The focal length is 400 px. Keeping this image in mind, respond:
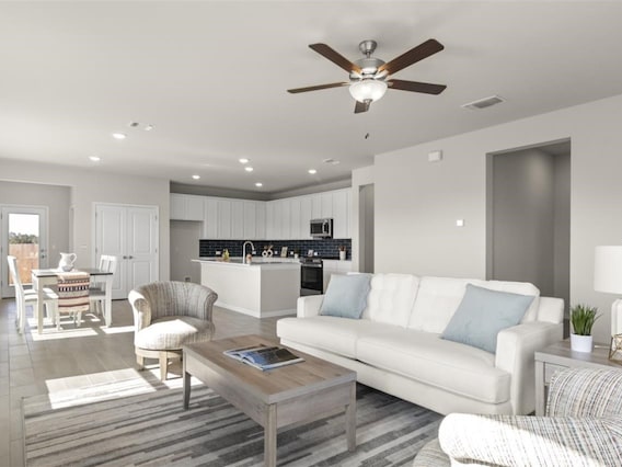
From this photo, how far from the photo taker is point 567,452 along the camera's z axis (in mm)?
892

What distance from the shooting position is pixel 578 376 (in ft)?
4.84

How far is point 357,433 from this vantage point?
8.16 ft

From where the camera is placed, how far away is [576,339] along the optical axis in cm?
236

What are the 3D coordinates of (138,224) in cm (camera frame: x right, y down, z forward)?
(-354, -19, 812)

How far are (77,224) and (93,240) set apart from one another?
1.37 ft

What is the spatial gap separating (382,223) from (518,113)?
2.46 metres

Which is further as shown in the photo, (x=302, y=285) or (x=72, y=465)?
(x=302, y=285)

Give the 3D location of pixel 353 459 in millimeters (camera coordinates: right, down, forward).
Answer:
(227, 1225, 2185)

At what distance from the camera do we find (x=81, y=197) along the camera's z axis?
7438mm

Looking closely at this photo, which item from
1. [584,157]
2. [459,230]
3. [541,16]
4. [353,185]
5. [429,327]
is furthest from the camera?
[353,185]

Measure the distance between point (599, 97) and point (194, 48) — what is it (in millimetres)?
3748

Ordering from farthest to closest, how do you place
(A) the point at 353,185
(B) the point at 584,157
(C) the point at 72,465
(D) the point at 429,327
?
1. (A) the point at 353,185
2. (B) the point at 584,157
3. (D) the point at 429,327
4. (C) the point at 72,465

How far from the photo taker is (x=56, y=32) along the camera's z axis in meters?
2.59

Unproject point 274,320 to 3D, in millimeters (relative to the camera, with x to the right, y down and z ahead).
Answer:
(-556, 1311, 6035)

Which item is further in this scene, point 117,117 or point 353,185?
point 353,185

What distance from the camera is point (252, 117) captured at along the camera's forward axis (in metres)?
4.42

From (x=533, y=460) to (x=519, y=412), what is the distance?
70.9 inches

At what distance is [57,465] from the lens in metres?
2.08

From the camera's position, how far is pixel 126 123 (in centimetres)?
459

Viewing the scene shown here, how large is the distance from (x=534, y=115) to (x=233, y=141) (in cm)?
364

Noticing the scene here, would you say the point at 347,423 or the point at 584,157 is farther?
the point at 584,157

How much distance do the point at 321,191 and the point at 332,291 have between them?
558 centimetres
